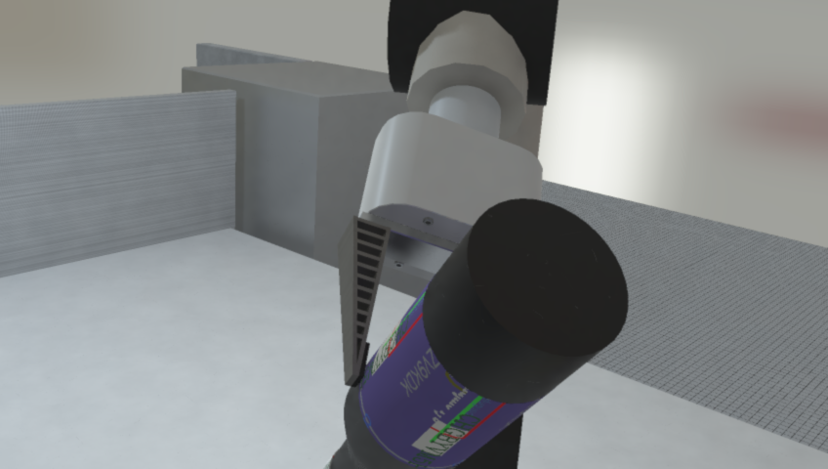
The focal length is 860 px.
1. 30 cm: is the point at 354,253 farther than that from the camera?
yes
2. Can you tell how far the point at 592,453 is from the camera, in centimetres? No need to be exact.
106
3. Estimate the distance from the camera to the point at 827,398. Use centimetres. No need to be exact.
296
4. How far into the scene is the point at 600,228, counting from the camera, in centimetres? No need to be exact.
482
5. Which one is closer up, the point at 503,434 or the point at 463,57?
point at 463,57
